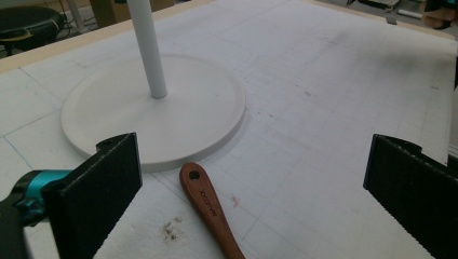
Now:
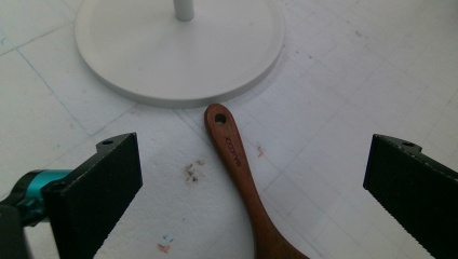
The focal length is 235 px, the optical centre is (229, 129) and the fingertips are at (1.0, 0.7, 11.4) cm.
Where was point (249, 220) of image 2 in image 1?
out of view
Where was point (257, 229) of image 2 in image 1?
out of view
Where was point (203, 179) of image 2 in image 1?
[182, 236]
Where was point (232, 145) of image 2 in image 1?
[207, 197]
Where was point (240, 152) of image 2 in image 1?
[215, 203]
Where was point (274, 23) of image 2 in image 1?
[236, 92]
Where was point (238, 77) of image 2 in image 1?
[208, 138]
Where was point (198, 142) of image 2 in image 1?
[175, 201]
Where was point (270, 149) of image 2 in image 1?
[244, 198]
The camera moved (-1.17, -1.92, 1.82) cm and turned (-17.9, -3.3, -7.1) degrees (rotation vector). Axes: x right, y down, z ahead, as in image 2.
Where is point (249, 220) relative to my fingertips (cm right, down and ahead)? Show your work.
Match in image 1: out of view, so can't triangulate
Depth by eye ≈ 16.3 cm
Right of the camera = (x - centre x) · depth / focal length = (249 - 229) · 16.3 / 235 = 1.4 cm
Down from the camera = (y - centre y) · depth / focal length = (220 - 129) · 16.3 / 235 = 6.3 cm
From the fingertips = (right, down, depth) - fingertips = (1.4, 6.3, 16.3) - (1.0, 0.7, 11.4) = (0.4, 5.6, 4.9) cm
Between the fingers? no
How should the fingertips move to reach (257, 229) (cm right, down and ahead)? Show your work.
Match in image 1: out of view, so can't triangulate
Depth by eye ≈ 15.0 cm
Right of the camera = (x - centre x) · depth / focal length = (257 - 229) · 15.0 / 235 = 1.8 cm
Down from the camera = (y - centre y) · depth / focal length = (229 - 129) · 15.0 / 235 = 6.4 cm
From the fingertips = (right, down, depth) - fingertips = (1.8, 6.4, 15.0) - (1.0, 0.7, 11.4) = (0.8, 5.7, 3.6) cm
Between the fingers? no
